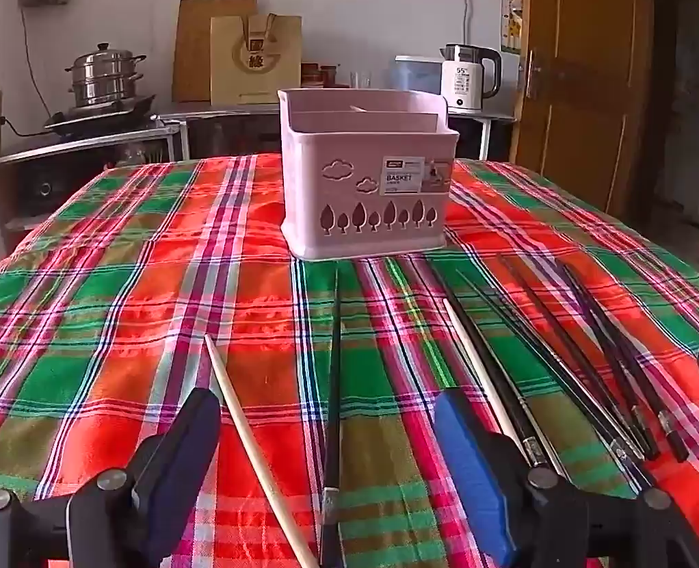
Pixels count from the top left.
If you measured from the camera, would the black chopstick near [333, 422] or the pale wooden chopstick near [278, 498] be closer? The pale wooden chopstick is nearer the lens.
Please tell me the depth of the pink basket near [368, 176] as seen from the camera. Somewhere near 0.339 m.
Relative to the camera, is the plaid tablecloth near [75, 354] farther off than the surface at [405, 107]? No
Give me the depth of the surface at [216, 85]. About 1.256 m.
From the camera's point of view, is the surface at [109, 365] or the surface at [39, 128] farther away? That would be the surface at [39, 128].
How do the surface at [547, 161] and the surface at [83, 209] compare, which is closer to the camera? I'd say the surface at [83, 209].
